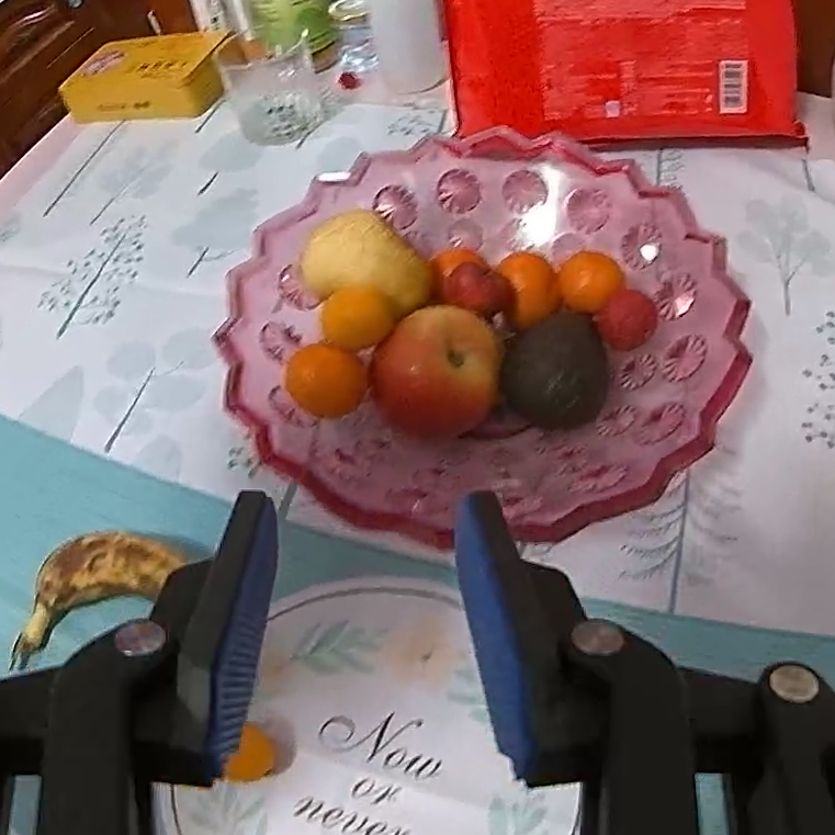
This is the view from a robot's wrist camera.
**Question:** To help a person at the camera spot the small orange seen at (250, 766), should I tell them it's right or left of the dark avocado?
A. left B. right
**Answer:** A. left

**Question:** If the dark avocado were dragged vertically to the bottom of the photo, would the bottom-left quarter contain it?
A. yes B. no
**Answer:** B. no

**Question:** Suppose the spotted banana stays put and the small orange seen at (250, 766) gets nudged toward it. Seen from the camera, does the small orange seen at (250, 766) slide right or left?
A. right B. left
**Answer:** B. left

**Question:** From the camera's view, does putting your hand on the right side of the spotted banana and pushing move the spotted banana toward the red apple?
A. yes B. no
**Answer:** B. no

